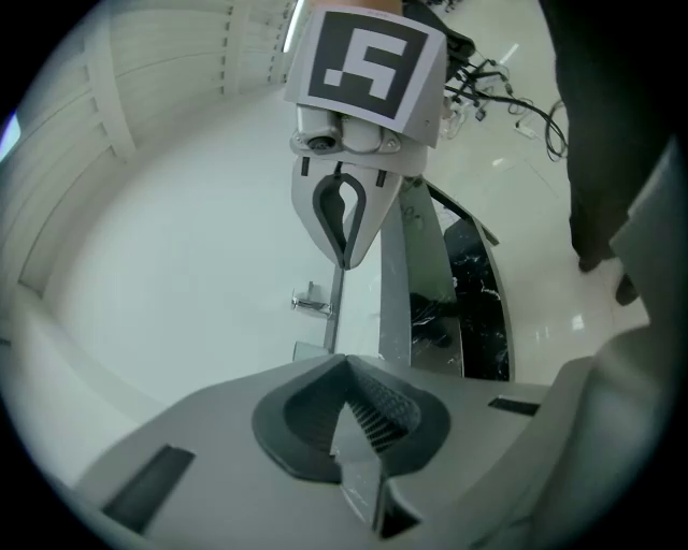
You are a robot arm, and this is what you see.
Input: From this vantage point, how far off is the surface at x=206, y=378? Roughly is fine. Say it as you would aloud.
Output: forty-nine centimetres
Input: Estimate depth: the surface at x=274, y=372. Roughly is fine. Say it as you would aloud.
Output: eight centimetres
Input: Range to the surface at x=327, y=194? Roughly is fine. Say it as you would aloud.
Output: fourteen centimetres
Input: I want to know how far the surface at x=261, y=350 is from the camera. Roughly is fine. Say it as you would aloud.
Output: sixty-three centimetres
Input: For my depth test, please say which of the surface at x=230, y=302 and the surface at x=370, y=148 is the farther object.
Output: the surface at x=230, y=302
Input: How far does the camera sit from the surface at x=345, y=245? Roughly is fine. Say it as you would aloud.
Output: seventeen centimetres
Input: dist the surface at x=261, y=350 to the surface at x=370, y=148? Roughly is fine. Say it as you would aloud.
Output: seventy-eight centimetres
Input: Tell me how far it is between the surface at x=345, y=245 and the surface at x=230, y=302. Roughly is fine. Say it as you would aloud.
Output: seventy-three centimetres
